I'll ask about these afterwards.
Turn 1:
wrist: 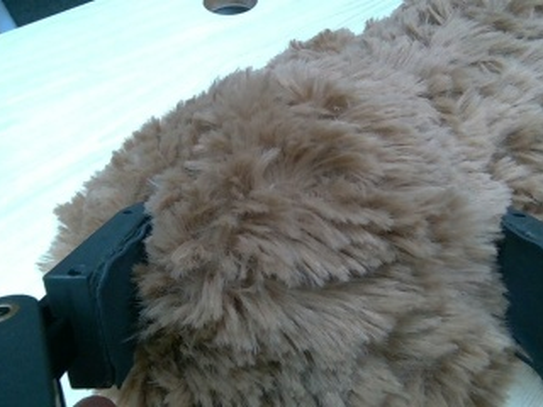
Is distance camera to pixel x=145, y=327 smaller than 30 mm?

no

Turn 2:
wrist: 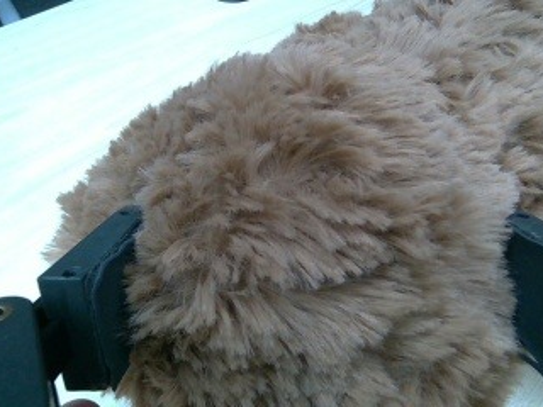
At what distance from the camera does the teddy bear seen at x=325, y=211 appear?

around 67 mm

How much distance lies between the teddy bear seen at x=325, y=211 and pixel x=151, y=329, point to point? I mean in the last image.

around 40 mm

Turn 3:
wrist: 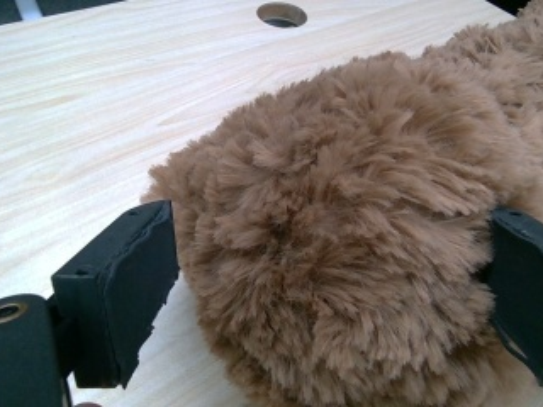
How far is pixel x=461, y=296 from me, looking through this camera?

around 80 mm

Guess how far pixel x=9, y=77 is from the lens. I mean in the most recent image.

around 274 mm

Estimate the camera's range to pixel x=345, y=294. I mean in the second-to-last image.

around 67 mm

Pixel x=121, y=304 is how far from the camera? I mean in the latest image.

around 71 mm

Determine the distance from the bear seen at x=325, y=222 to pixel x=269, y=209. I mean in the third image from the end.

around 10 mm

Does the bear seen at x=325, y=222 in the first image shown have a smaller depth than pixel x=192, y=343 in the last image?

yes

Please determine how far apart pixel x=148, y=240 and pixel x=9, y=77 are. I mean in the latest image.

around 273 mm

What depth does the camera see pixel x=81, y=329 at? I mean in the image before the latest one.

around 68 mm

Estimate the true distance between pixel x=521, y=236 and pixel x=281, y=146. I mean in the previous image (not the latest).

around 55 mm

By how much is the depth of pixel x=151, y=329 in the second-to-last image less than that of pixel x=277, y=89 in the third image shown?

222 mm

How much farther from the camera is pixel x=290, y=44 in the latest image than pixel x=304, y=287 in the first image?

267 mm

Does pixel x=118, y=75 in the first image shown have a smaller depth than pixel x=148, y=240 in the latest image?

no

